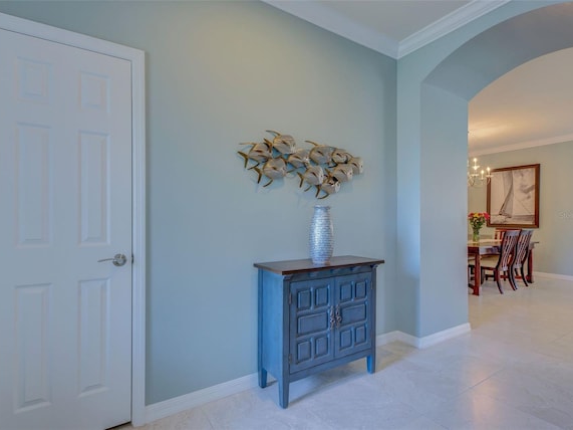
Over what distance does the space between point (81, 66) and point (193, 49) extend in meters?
0.65

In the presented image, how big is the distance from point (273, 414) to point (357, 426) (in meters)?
0.48

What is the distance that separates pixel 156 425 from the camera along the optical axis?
69.2 inches

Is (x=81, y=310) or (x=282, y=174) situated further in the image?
(x=282, y=174)

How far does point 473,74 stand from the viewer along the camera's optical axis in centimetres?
300

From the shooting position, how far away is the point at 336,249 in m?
2.65

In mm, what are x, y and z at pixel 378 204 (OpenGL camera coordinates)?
(844, 97, -2955)

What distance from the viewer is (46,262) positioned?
1530 millimetres

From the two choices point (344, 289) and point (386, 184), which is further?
point (386, 184)

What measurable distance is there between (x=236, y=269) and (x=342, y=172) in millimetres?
1171

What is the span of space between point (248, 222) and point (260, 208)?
0.45 ft

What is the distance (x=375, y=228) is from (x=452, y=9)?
1.82 meters

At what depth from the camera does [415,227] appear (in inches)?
116

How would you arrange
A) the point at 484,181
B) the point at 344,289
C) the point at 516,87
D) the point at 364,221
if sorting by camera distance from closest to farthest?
the point at 344,289 → the point at 364,221 → the point at 516,87 → the point at 484,181

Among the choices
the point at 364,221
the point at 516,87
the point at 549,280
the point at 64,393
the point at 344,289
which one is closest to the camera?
the point at 64,393

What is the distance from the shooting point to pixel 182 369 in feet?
6.28

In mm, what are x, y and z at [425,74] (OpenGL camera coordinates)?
(1229, 1238, -2859)

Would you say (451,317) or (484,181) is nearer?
(451,317)

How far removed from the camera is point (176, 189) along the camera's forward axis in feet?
6.19

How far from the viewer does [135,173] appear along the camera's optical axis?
5.72 feet

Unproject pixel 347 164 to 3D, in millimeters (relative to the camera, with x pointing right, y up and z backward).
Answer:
(506, 423, -2667)

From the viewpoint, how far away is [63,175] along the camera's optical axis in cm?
156

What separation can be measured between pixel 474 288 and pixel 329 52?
418 centimetres
